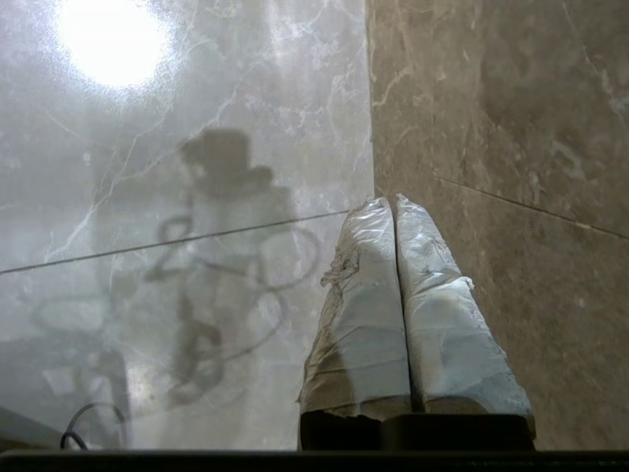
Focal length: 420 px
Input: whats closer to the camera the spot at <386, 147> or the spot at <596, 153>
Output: the spot at <596, 153>
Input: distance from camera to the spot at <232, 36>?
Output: 493mm
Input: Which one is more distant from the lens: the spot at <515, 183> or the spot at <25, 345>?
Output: the spot at <25, 345>
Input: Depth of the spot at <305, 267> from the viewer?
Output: 609mm
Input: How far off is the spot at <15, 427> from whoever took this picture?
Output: 551mm
